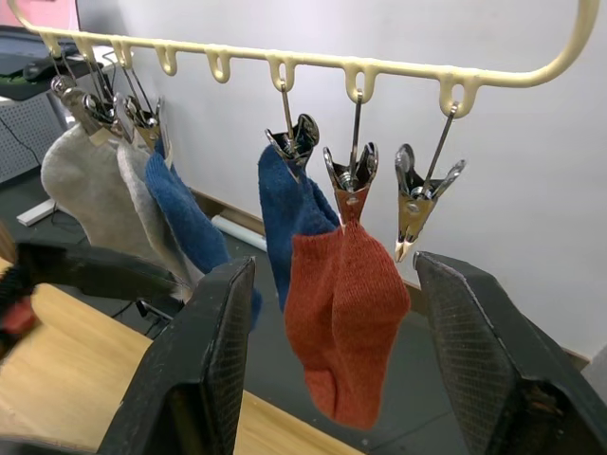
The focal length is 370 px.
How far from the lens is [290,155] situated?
0.22 metres

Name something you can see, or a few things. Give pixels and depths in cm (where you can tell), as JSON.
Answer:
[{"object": "rust-red sock", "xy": [343, 312], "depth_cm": 22.0}, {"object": "clip hanger", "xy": [284, 64]}]

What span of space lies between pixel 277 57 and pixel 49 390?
0.34 meters

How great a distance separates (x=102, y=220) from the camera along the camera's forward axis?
336 millimetres

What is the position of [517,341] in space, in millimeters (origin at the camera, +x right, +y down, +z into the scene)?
(37, 20, 64)

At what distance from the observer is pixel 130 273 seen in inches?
7.71

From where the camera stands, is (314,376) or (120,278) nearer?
(120,278)

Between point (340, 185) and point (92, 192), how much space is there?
24.4 centimetres

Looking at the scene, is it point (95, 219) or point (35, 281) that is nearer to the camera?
point (35, 281)

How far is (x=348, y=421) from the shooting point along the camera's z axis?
28.1 cm

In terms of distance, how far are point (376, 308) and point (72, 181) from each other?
0.27m

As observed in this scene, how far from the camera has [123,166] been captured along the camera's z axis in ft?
0.89

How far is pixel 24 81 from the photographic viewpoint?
923 millimetres

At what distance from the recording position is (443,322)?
87 millimetres

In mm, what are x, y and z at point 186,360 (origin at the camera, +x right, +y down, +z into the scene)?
(-20, 23, 62)

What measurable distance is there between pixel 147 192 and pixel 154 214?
0.054 feet

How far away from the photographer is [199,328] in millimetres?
69

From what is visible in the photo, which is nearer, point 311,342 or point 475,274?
point 475,274
